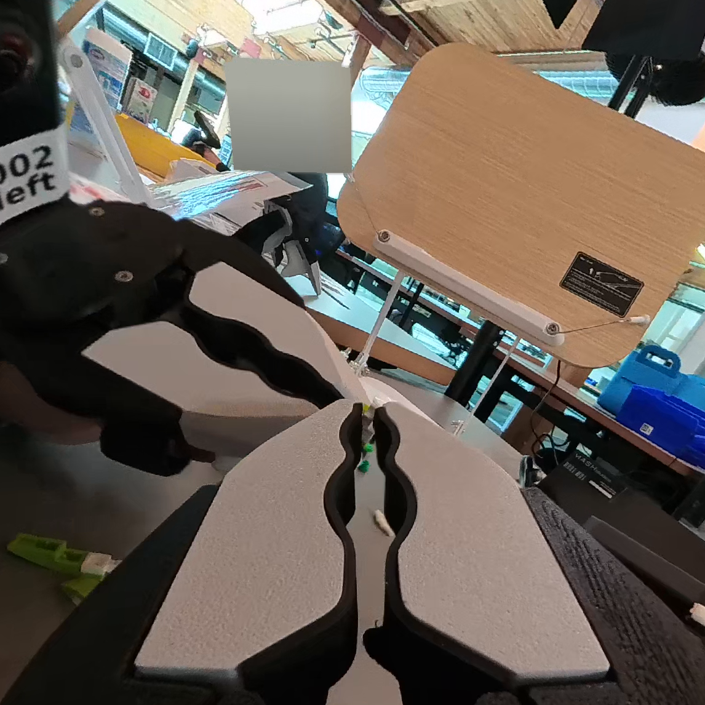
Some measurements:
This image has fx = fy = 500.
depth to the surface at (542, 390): 205 cm
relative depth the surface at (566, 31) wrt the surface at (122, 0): -78 cm
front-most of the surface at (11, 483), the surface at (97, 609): The surface at (97, 609)
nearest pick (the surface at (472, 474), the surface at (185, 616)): The surface at (185, 616)
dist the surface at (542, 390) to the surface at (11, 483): 208 cm
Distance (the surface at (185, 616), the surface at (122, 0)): 694 cm
